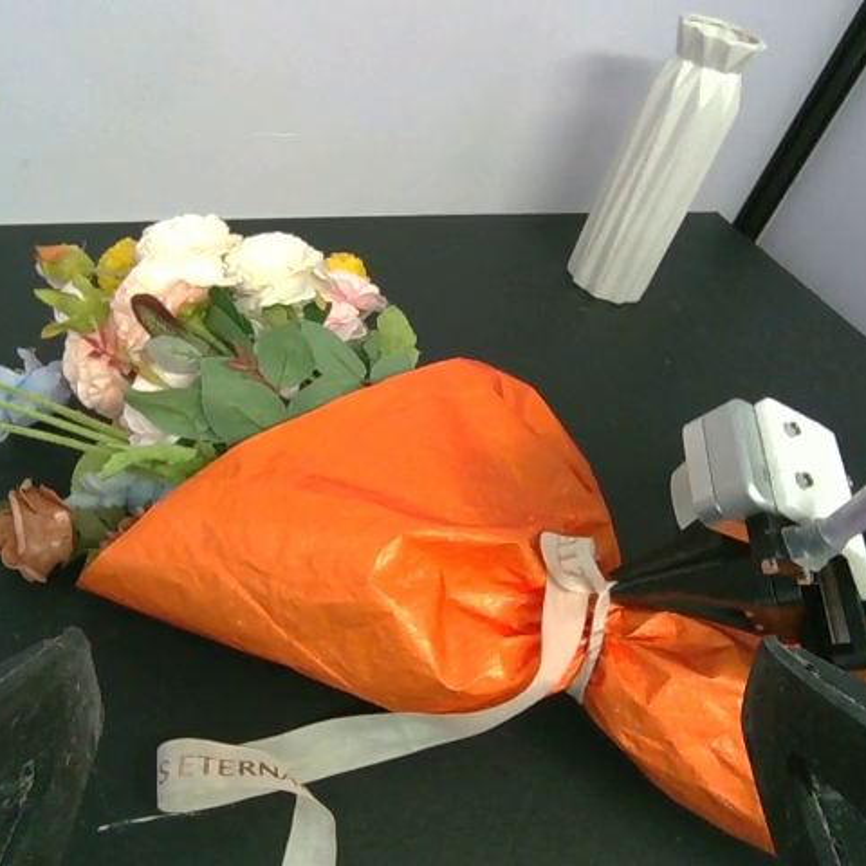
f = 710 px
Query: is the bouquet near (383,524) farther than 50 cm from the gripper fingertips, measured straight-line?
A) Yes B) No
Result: B
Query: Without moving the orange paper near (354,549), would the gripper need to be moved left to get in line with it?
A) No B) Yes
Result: B
